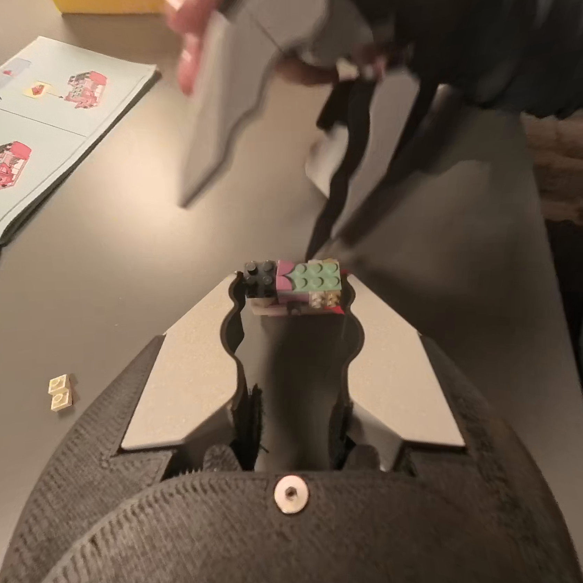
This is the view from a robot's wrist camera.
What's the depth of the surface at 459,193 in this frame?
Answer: The surface at 459,193 sits about 217 mm away.
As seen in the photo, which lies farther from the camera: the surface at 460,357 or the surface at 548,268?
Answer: The surface at 548,268 is further away.
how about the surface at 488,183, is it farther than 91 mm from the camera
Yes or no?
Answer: Yes.
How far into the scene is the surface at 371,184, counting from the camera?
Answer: Maybe 152 mm.
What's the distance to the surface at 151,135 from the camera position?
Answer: It's 229 mm away.
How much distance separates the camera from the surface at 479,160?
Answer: The camera is 232 mm from the surface at 479,160.
